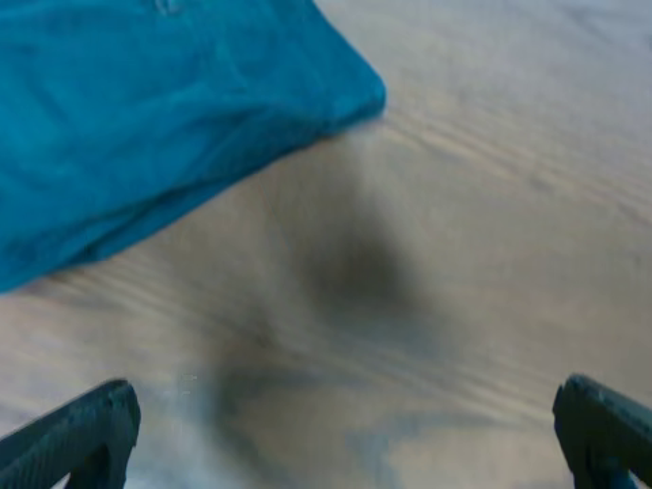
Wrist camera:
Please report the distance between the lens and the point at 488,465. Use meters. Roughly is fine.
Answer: 0.25 meters
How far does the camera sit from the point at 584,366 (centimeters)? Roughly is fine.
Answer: 28 centimeters
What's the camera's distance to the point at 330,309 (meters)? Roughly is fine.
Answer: 0.27 meters
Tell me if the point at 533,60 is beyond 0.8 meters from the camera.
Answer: No
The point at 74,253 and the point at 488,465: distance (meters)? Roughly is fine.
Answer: 0.27 meters
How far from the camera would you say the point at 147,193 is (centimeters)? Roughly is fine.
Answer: 24 centimeters
